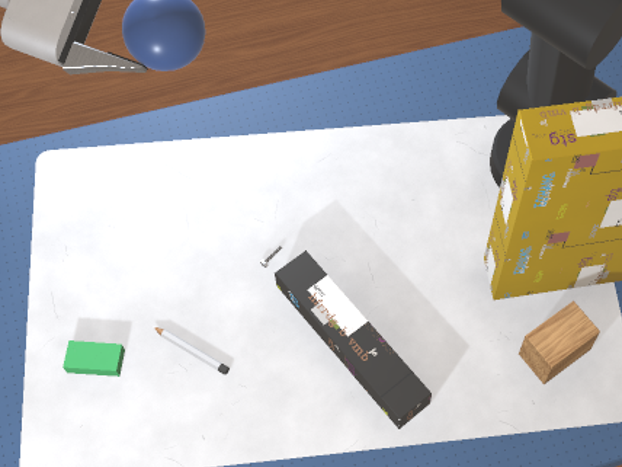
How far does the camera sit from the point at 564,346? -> Approximately 107.7 centimetres.
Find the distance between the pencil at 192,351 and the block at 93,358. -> Approximately 10.1 centimetres.
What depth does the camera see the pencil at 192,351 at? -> Approximately 114.8 centimetres.
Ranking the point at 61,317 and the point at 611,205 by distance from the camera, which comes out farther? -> The point at 61,317.
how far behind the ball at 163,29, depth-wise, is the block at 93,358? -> Approximately 28.6 centimetres.
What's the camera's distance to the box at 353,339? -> Approximately 111.4 centimetres.
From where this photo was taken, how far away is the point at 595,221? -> Approximately 101.7 centimetres.
